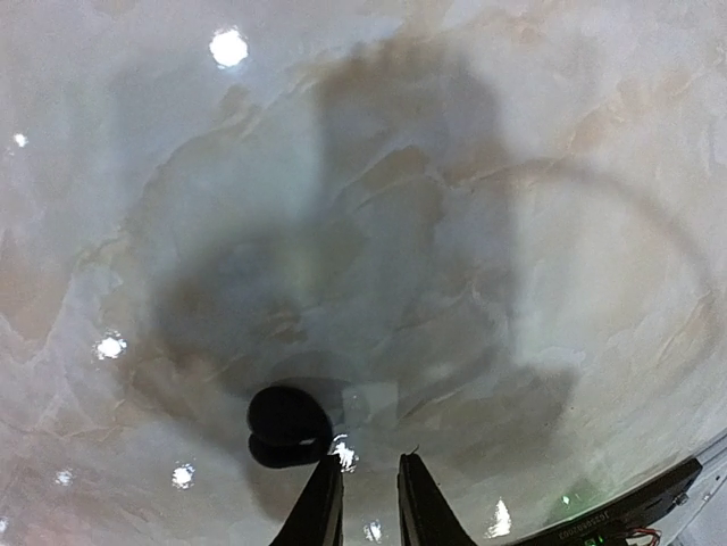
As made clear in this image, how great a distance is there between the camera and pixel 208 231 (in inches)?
3.07

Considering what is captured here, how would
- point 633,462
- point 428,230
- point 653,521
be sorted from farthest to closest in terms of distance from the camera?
1. point 653,521
2. point 633,462
3. point 428,230

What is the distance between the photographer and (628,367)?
0.115m

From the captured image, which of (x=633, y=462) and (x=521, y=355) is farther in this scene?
(x=633, y=462)

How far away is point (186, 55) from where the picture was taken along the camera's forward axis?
0.062 meters

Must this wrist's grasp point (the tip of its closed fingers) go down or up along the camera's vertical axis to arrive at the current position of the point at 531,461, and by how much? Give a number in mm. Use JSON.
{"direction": "down", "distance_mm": 21}

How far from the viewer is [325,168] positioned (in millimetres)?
76

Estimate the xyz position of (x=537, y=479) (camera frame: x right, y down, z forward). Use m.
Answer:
(0.073, 0.087, 0.136)

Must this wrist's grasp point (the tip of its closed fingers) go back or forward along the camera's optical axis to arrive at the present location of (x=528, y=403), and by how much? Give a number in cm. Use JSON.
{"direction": "forward", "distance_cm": 2.0}

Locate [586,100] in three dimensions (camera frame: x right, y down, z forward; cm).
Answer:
(5.2, -4.0, 7.5)

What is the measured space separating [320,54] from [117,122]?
44 millimetres

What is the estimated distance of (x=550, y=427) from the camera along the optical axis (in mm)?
121

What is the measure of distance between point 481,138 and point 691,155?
0.240 feet

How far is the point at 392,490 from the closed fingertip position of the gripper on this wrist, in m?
0.041

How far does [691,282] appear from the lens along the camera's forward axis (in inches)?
4.08

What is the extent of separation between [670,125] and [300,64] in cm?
9.8

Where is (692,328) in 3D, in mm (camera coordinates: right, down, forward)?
(129, 22, 114)

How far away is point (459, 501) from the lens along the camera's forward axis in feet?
0.438

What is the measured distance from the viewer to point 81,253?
75mm

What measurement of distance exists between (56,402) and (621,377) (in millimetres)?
195

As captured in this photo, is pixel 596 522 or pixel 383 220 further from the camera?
pixel 596 522

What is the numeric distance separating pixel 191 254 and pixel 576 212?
0.092 m

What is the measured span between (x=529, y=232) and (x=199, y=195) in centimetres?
7.5

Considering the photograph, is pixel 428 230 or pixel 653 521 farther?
pixel 653 521

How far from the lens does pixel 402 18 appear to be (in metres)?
0.065

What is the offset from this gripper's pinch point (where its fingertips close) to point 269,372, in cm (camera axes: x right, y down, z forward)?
(-2.6, -2.7, 0.2)

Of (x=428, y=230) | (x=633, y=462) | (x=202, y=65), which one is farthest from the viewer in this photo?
(x=633, y=462)
